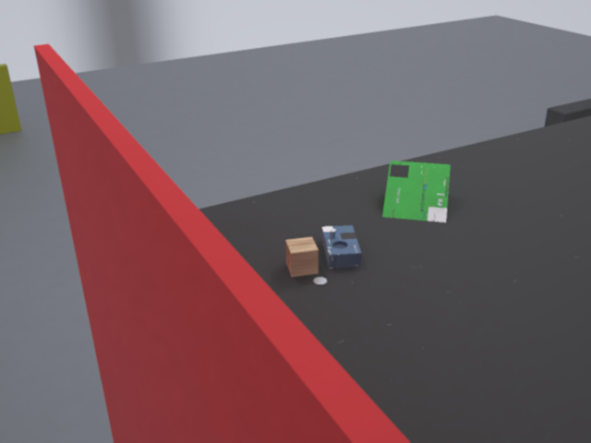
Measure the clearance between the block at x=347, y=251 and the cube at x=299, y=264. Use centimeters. roughly 1.8 cm
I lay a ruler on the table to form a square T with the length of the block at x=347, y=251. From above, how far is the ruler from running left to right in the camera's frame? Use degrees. roughly 4°
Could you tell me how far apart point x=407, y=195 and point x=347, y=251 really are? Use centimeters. roughly 21.2 cm
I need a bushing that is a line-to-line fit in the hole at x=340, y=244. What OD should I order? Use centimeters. roughly 2.3 cm
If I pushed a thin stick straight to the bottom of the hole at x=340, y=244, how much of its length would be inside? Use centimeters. roughly 0.6 cm
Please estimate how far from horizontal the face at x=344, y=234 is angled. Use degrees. roughly 0°
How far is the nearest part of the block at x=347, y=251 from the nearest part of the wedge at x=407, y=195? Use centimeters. roughly 8.7 cm
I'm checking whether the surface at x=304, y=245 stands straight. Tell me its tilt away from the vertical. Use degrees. roughly 90°
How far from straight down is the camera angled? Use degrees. roughly 62°
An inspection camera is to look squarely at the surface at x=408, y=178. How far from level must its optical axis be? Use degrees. roughly 61°
